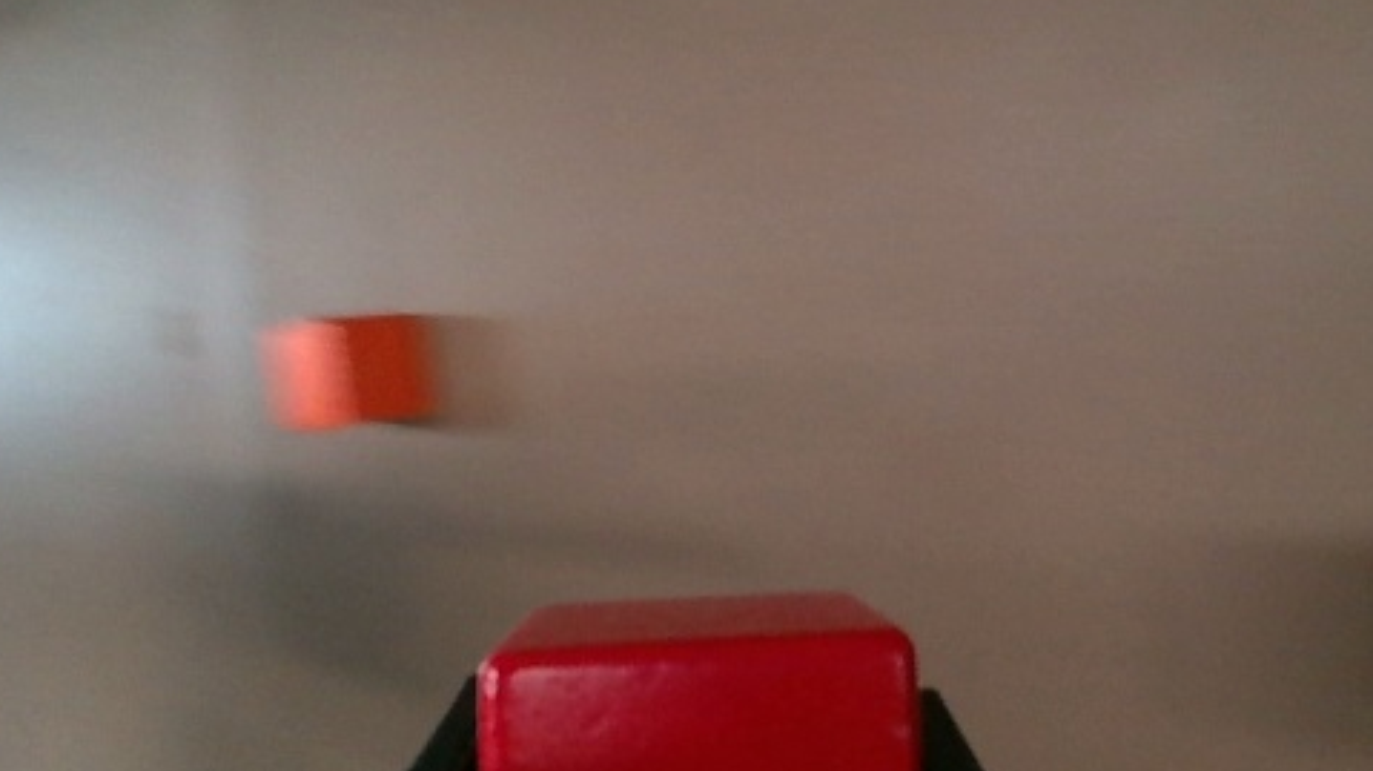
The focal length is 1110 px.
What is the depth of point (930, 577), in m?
0.389
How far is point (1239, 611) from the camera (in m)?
0.320
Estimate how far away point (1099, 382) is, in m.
0.345
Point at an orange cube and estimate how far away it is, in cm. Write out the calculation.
Location: (339, 374)
Opposite edges: (344, 319), (354, 422)
Size in pixels = √((354 - 344)² + (422 - 319)²) = 103 px
Physical size ≈ 5.3 cm
Depth = focal length · physical size / size in pixels = 1110 · 5.3 / 103 = 57.1 cm
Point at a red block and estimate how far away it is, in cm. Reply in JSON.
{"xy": [703, 763], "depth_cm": 12.4}
